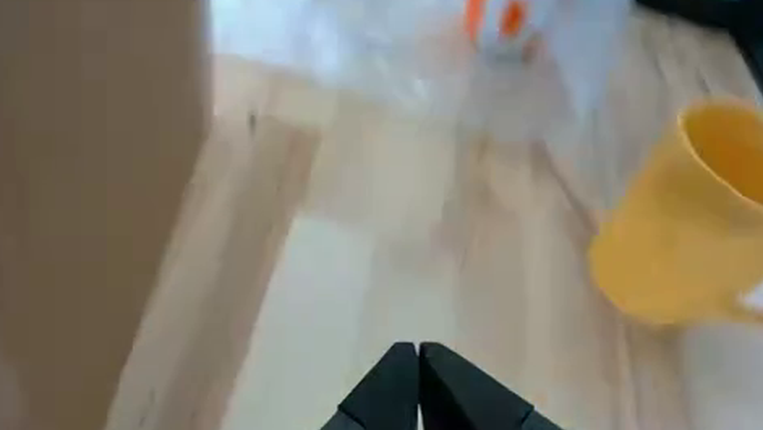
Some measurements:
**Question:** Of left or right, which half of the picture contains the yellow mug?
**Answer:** Right.

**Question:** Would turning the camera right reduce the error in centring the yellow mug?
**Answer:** Yes.

